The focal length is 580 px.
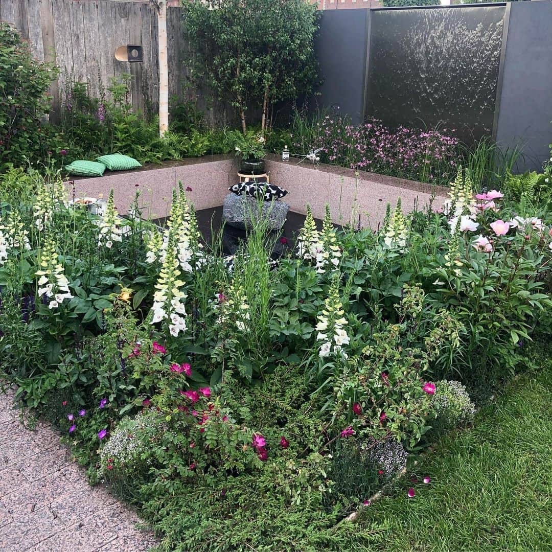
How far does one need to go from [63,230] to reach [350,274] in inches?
69.1

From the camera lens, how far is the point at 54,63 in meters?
6.21

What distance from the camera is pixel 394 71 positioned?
6848 millimetres

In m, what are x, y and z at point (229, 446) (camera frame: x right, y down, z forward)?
(-0.16, 0.58, 1.99)

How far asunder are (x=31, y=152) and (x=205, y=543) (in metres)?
4.86

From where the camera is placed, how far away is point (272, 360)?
2672 millimetres

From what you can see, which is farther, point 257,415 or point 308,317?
point 308,317

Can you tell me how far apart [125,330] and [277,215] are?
3.15m

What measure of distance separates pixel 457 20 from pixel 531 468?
17.3 feet

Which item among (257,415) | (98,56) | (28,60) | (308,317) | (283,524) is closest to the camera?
(283,524)

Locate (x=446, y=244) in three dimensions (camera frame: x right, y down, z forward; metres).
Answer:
(0.97, -0.18, 3.28)

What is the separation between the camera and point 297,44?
275 inches

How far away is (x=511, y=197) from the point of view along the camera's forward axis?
4941 mm

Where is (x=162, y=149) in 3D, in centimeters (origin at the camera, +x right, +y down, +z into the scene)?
(-134, -149, 682)

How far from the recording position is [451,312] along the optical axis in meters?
2.76

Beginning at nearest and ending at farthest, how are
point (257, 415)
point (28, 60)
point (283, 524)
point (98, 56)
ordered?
point (283, 524) → point (257, 415) → point (28, 60) → point (98, 56)

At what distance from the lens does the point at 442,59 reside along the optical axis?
20.9ft

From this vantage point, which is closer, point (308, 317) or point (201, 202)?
point (308, 317)

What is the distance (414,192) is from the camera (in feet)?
18.8

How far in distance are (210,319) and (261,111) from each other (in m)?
5.89

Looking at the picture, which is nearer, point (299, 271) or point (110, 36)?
point (299, 271)

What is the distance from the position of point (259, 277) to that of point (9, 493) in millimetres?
1406

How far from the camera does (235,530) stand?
1.91 meters
